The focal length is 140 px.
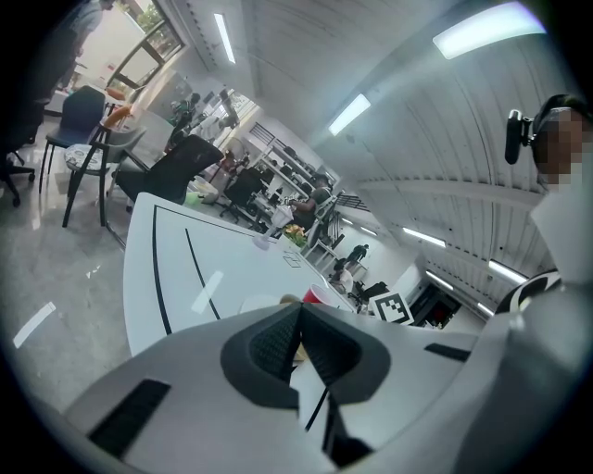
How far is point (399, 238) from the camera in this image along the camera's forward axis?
4107mm

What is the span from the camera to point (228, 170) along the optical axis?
3.232 m

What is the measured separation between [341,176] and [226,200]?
323.2 centimetres

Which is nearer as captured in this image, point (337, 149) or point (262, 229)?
point (262, 229)

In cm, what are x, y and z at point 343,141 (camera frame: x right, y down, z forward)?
(97.5, -208.2, 265.7)

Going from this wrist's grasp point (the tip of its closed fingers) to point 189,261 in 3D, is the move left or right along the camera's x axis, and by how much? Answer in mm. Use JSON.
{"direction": "left", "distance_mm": 216}

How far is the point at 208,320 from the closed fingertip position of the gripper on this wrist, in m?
0.166

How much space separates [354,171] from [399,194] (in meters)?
1.376

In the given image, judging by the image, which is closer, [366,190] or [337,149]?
[337,149]

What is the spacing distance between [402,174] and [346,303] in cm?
285.3

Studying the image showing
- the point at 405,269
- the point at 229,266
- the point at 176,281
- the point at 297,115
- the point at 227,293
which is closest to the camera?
the point at 176,281

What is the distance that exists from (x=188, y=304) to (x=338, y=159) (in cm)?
415.7

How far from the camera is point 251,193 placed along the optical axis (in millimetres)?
2803

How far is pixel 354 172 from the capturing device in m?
3.547

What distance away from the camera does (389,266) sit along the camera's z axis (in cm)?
398.8

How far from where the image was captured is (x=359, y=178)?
361.4cm

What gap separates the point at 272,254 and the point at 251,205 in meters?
2.705

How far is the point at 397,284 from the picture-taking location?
3797mm

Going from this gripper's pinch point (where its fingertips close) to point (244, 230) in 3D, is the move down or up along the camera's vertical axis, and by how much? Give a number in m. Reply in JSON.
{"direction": "up", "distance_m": 0.077}

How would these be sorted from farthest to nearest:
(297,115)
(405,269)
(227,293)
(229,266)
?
(405,269), (297,115), (229,266), (227,293)

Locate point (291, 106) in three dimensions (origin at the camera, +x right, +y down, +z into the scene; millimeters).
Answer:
(-166, -2951, 2498)

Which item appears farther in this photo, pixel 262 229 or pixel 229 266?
pixel 262 229

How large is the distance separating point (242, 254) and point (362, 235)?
4786 millimetres

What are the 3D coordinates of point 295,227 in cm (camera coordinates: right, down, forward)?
(-1.7, -4.2, 67.4)

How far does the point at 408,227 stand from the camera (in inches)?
138.59

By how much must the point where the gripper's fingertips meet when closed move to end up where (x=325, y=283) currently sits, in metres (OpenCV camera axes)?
(0.136, 0.203, 0.611)

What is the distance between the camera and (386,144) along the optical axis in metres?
1.924
